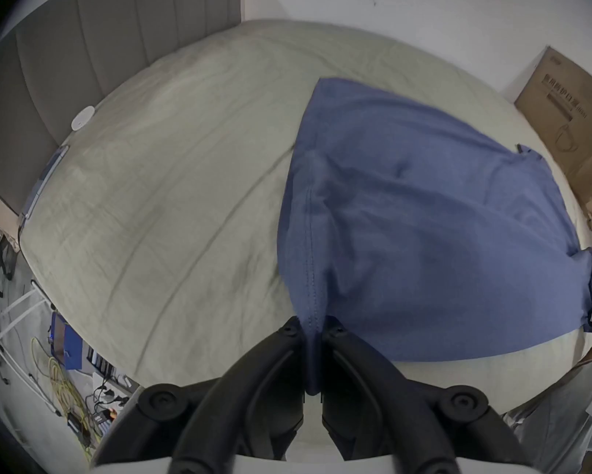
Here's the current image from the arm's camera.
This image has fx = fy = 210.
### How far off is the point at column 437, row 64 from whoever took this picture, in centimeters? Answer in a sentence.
The point at column 437, row 64 sits 44.6 centimeters from the camera.

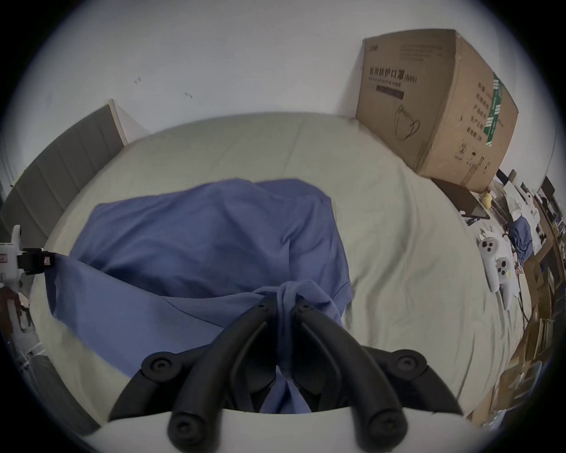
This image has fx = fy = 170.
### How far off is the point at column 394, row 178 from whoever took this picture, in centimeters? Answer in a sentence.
The point at column 394, row 178 sits 34.9 centimeters from the camera.

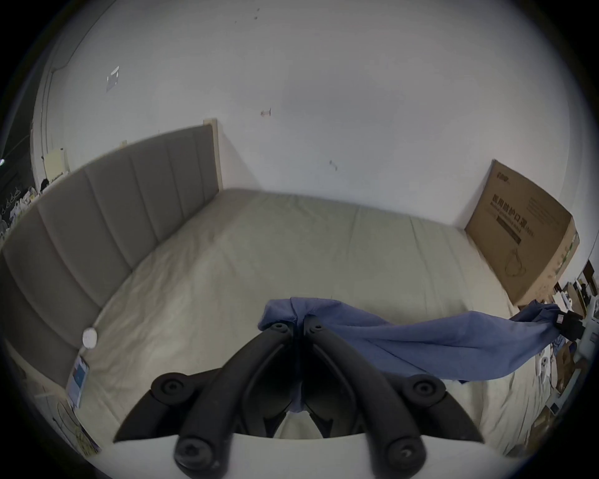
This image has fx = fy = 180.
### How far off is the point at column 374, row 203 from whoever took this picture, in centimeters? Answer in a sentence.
The point at column 374, row 203 sits 84.5 centimeters from the camera.

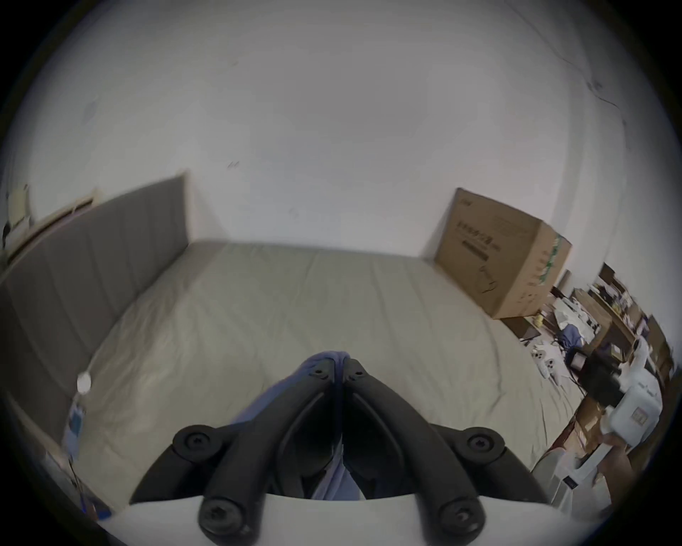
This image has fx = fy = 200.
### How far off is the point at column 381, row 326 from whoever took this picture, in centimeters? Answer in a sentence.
The point at column 381, row 326 sits 61.3 centimeters from the camera.

